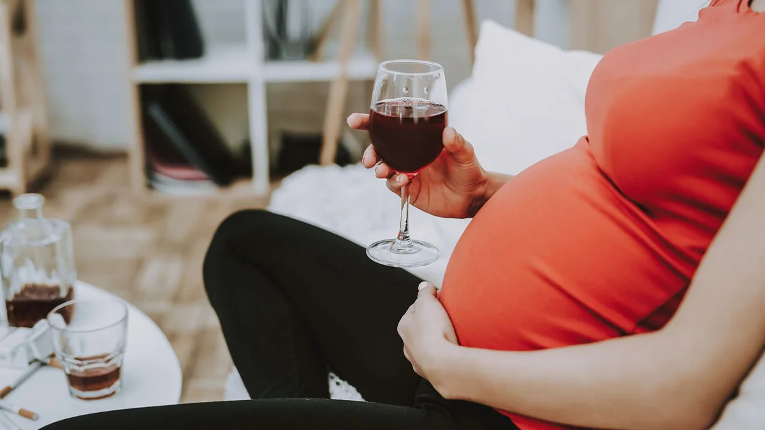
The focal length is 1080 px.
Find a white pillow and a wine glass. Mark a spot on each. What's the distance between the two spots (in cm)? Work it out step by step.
White pillow: pixel (524, 99), depth: about 136.0 cm
Wine glass: pixel (408, 142), depth: about 96.4 cm
Offset across the image: about 17.6 cm
Depth offset = 136.0 - 96.4 = 39.6 cm
Straight-line distance = sqrt(offset across the image^2 + depth offset^2) = sqrt(17.6^2 + 39.6^2) = 43.3 cm
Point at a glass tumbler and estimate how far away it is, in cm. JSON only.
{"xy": [90, 345], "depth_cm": 102.0}
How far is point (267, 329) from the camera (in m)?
1.08
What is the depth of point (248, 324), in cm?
108.7
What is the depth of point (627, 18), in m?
1.61
